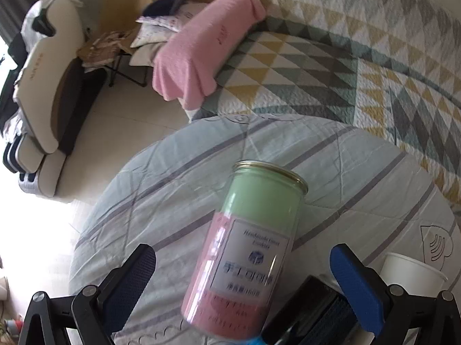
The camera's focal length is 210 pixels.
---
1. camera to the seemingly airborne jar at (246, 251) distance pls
131 millimeters
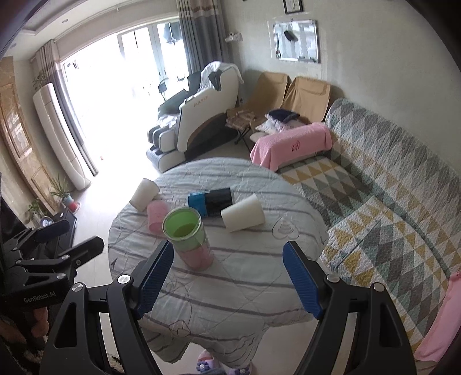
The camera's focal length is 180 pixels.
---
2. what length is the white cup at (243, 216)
88 millimeters
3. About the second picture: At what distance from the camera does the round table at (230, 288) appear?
312 millimeters
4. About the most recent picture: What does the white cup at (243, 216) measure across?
62 millimeters
